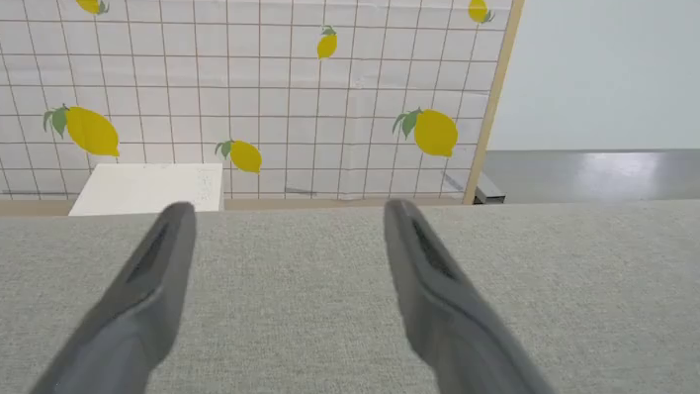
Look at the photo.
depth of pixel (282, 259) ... 0.300 m.
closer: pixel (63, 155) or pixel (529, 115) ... Pixel (63, 155).
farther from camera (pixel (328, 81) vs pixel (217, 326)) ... Pixel (328, 81).
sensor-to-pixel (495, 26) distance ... 0.819 m.
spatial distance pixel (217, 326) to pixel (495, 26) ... 0.733 m.
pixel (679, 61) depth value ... 1.148 m.
